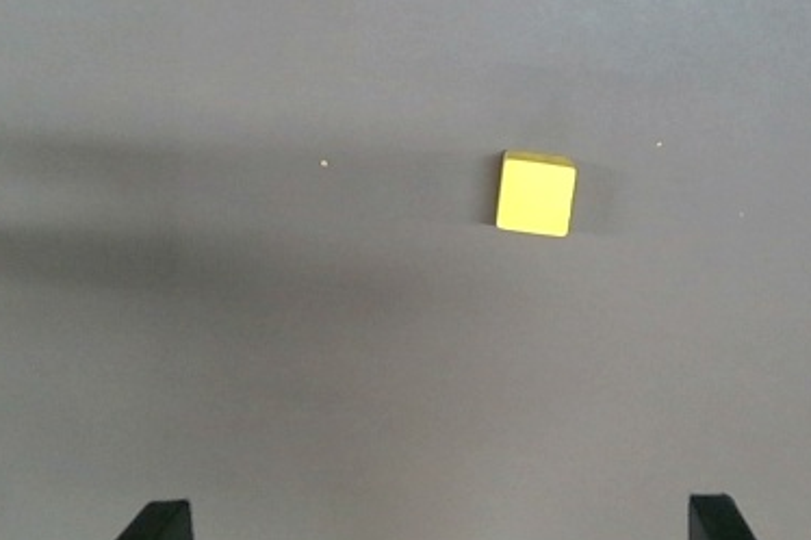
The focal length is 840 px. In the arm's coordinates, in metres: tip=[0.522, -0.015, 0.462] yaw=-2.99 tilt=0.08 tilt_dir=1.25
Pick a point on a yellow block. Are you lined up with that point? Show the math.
Yellow block: pixel (538, 183)
Spot straight below the gripper: (499, 172)
Offset right in the image ≈ 0.028 m
Offset up in the image ≈ 0.000 m
Image right, in the arm's axes = (cos(yaw), sin(yaw)) = (cos(-2.99), sin(-2.99)) = (-0.989, -0.151)
Image up, in the arm's axes = (-sin(yaw), cos(yaw)) = (0.151, -0.989)
Move = offset right × image right + offset up × image up = 0.028 × (-0.989, -0.151) + 0.000 × (0.151, -0.989) = (-0.028, -0.004) m
New position = tip + move = (0.522, -0.015) + (-0.028, -0.004) = (0.494, -0.019) m
Length of the move = √((-0.028)² + (-0.004)²) = 0.028 m
Lined up (within 0.02 m)? 0.028 ≥ 0.02, so no
